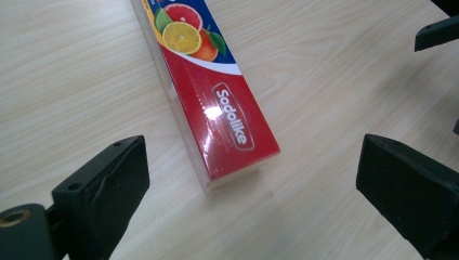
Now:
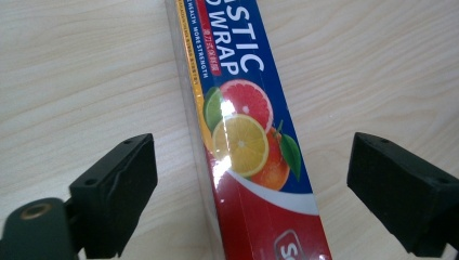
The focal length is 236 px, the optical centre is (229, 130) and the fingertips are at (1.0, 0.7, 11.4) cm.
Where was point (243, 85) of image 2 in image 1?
[179, 6]
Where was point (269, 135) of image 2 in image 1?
[200, 33]
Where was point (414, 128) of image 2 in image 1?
[328, 47]
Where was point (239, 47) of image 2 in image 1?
out of view
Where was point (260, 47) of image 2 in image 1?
out of view
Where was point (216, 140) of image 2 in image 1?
[165, 37]
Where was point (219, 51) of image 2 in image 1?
out of view
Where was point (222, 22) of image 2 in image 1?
out of view
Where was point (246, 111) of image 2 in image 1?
[183, 20]
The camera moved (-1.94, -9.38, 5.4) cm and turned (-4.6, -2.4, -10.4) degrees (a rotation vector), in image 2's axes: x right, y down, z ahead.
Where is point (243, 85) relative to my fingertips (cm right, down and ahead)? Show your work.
Match in image 1: (179, 6)
Lens distortion: small
Corrected for the turn = (179, 6) rotated by (4.6, 2.4, 10.4) degrees = (213, -25)
Parallax in y = -25 - 85 = -110 px
Pixels from centre = -25 - 130 = -155 px
Depth = (focal length · move down - pixels from centre · move ahead) / parallax = (236 · (-9.38) - (-155) · 5.4) / (-110) = (-2213.68 - (-837)) / (-110) = -1376.68 / (-110) = 12.5 cm
Right of the camera = (x - centre x) · depth / focal length = (243 - 229) · 12.5 / 236 = 0.7 cm
Down from the camera = (y - centre y) · depth / focal length = (85 - 130) · 12.5 / 236 = -2.4 cm
From the fingertips = (right, down, depth) - fingertips = (0.7, -2.4, 12.5) - (1.0, 0.7, 11.4) = (-0.3, -3.1, 1.1) cm
Between the fingers? no
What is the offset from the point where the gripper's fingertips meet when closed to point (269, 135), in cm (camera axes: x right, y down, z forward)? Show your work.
Match in image 1: (200, 33)
Lens distortion: small
Corrected for the turn = (200, 33) rotated by (4.6, 2.4, 10.4) degrees = (229, 8)
Parallax in y = 8 - 135 = -127 px
Pixels from centre = 8 - 130 = -122 px
Depth = (focal length · move down - pixels from centre · move ahead) / parallax = (236 · (-9.38) - (-122) · 5.4) / (-127) = (-2213.68 - (-658.8)) / (-127) = -1554.88 / (-127) = 12.2 cm
Right of the camera = (x - centre x) · depth / focal length = (269 - 229) · 12.2 / 236 = 2.1 cm
Down from the camera = (y - centre y) · depth / focal length = (135 - 130) · 12.2 / 236 = 0.3 cm
From the fingertips = (right, down, depth) - fingertips = (2.1, 0.3, 12.2) - (1.0, 0.7, 11.4) = (1.1, -0.4, 0.8) cm
Between the fingers? maybe
